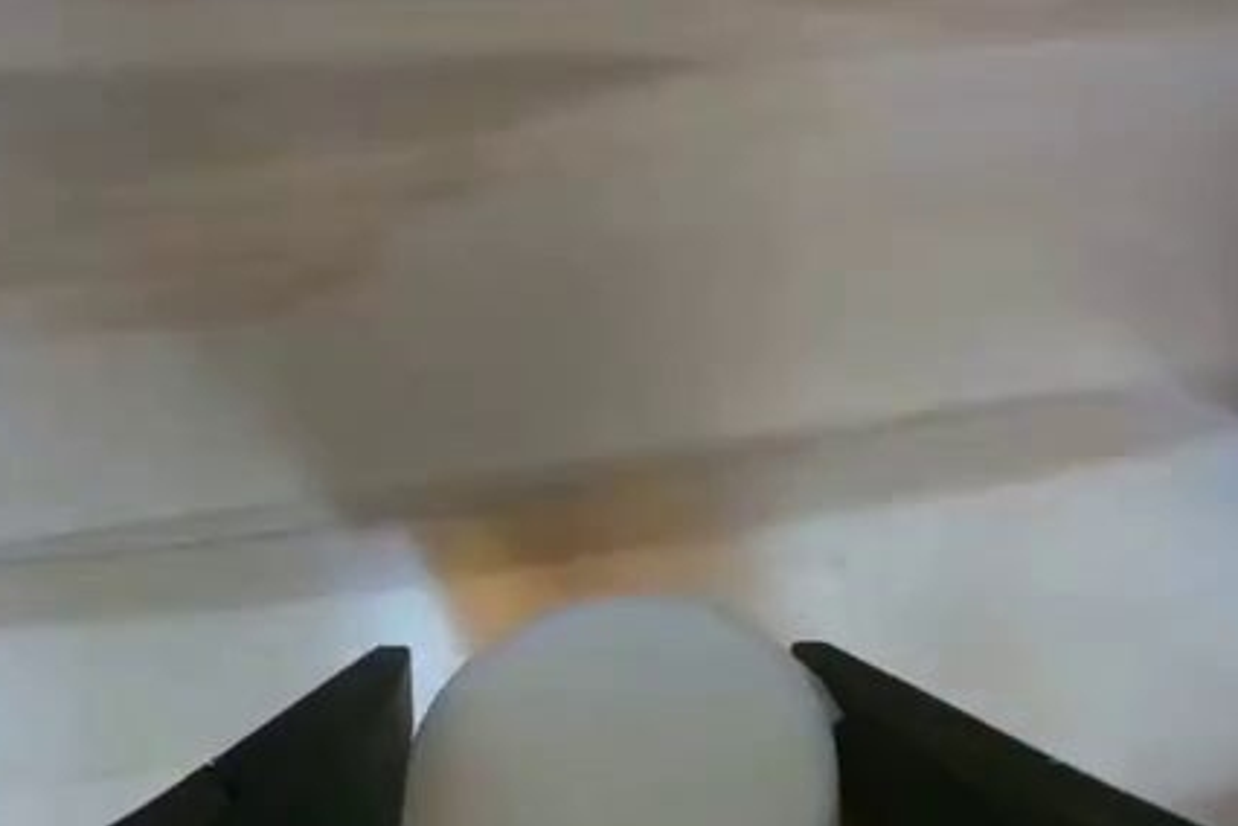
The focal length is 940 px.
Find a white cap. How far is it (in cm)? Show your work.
Position in the image: (620, 801)
Edge pixels: (405, 815), (835, 815)
Apparent size = 835 - 405 = 430 px
True size ~ 4.1 cm
Depth = focal length * true size / apparent size = 940 * 4.1 / 430 = 9.0 cm
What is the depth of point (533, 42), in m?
0.082
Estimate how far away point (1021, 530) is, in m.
0.141
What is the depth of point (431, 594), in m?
0.125
